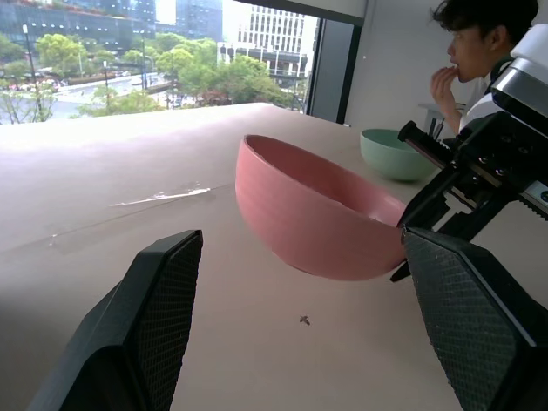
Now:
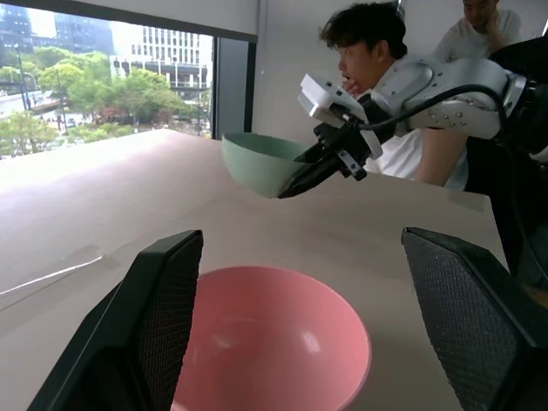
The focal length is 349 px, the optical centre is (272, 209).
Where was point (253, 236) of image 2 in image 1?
hidden
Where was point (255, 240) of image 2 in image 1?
hidden
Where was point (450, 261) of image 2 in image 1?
on the gripper
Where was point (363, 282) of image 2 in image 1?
hidden
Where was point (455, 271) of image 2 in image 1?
on the gripper
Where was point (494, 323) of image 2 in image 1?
on the gripper
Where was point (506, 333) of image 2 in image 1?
on the gripper
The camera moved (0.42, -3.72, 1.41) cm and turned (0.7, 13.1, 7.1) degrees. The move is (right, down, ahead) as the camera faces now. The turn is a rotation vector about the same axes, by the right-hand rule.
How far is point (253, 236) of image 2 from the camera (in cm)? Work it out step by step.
Same point in image 1: hidden, so can't triangulate
Depth by eye ≈ 42.1 cm
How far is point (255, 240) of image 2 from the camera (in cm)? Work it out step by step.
Same point in image 1: hidden, so can't triangulate
Depth by eye ≈ 41.1 cm
